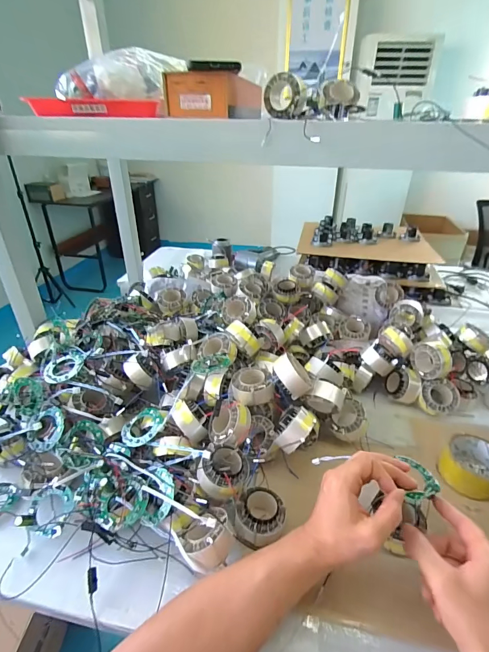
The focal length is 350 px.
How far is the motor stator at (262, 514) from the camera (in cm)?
45.7
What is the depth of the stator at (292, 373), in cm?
55.2
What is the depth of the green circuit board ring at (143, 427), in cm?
54.0
